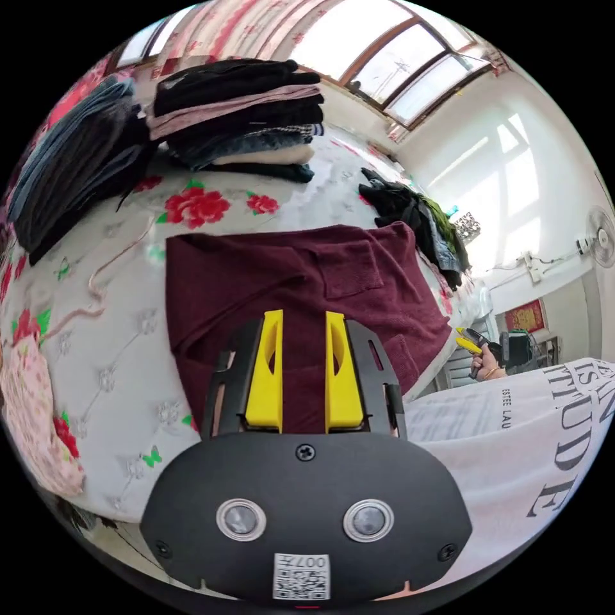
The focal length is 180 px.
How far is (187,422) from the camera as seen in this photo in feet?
0.74

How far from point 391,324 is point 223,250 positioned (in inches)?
18.00

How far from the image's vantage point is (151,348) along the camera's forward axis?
9.26 inches

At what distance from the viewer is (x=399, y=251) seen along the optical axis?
2.033 ft

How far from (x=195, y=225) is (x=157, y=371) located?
0.32m

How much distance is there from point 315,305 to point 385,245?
0.41 metres

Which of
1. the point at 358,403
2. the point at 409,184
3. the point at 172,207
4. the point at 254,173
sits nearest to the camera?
the point at 358,403

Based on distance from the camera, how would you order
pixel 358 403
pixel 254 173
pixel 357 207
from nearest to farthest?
pixel 358 403 < pixel 254 173 < pixel 357 207

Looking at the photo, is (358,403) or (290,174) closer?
(358,403)

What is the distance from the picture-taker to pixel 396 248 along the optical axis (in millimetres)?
614

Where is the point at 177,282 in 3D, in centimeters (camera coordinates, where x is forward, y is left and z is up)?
(27.1, 23.6, 5.5)

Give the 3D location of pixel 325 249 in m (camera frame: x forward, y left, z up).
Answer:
(0.436, -0.041, 0.160)

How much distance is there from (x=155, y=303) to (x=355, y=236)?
525mm

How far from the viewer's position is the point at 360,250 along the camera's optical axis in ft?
1.63

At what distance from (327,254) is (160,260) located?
38.2 centimetres

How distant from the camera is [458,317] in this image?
33.87 inches

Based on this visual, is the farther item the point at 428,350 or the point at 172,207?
the point at 428,350

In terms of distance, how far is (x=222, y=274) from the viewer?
0.32 meters

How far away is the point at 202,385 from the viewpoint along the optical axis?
9.79 inches

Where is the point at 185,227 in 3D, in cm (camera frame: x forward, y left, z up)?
(32.8, 28.3, 19.5)

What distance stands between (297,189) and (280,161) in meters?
0.12

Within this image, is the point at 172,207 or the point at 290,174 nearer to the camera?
the point at 172,207

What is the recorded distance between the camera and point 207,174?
0.40 meters
